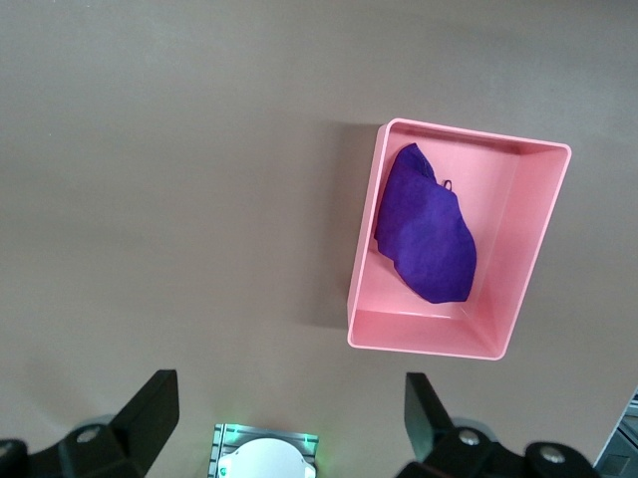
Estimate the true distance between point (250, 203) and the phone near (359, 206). I can't tell, because I don't see any phone.
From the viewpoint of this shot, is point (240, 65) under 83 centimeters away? Yep
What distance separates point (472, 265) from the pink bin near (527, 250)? Close to 9.8 centimeters.
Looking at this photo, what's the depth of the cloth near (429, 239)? About 58.3 centimeters from the camera.
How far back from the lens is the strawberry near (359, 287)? I can't see the strawberry here.
